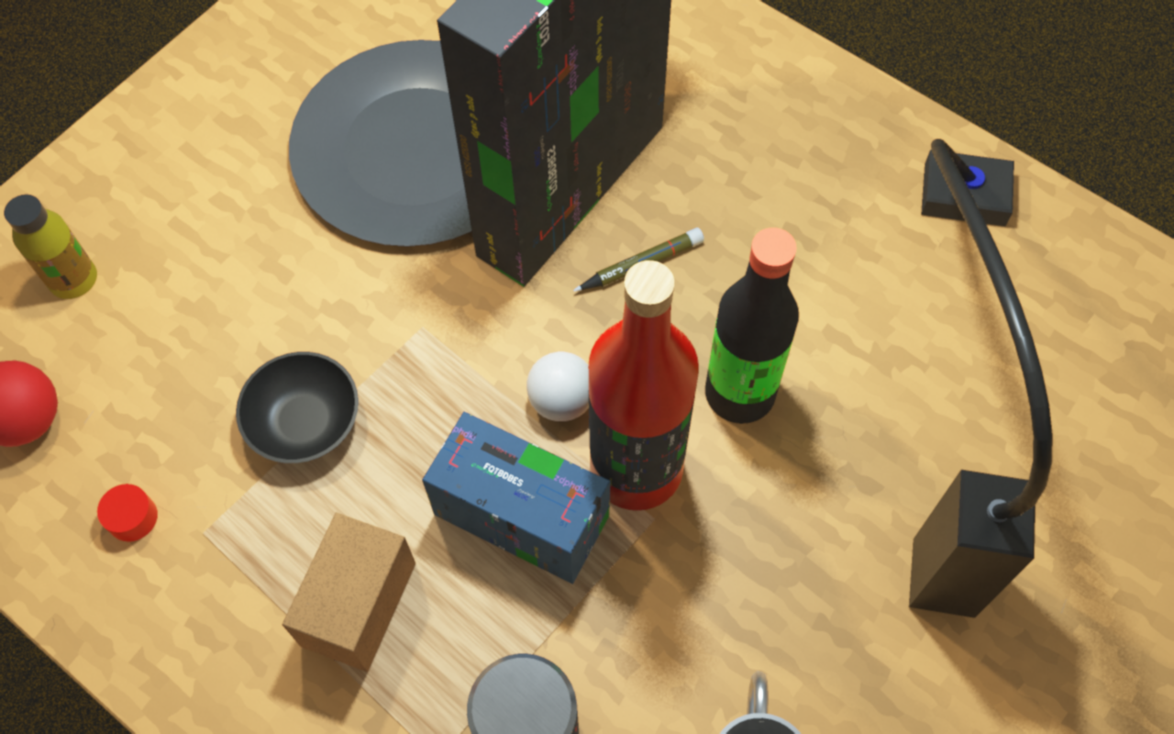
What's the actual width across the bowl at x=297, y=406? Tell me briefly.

Best guess: 10 centimeters.

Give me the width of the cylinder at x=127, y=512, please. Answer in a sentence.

I'd say 5 centimeters.

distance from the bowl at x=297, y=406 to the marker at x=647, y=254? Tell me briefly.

Best guess: 33 centimeters.

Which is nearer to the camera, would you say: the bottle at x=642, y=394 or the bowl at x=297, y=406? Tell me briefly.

Closer: the bottle

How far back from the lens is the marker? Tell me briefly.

112 centimeters from the camera.

